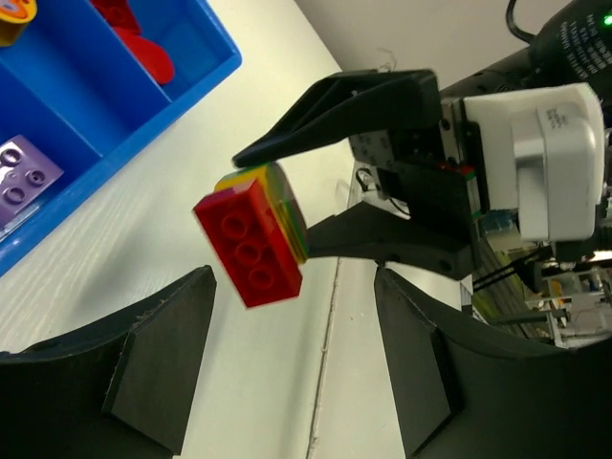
1. which way to nudge the arm for the purple lego seen at x=29, y=172, left or right
Answer in a sentence.
That's left.
2. which way to nudge the arm for the red lego seen at x=236, y=219, left or right
Answer in a sentence.
That's left.
3. which way to nudge the arm for the blue plastic tray seen at x=79, y=96, left or right
Answer in a sentence.
That's left.
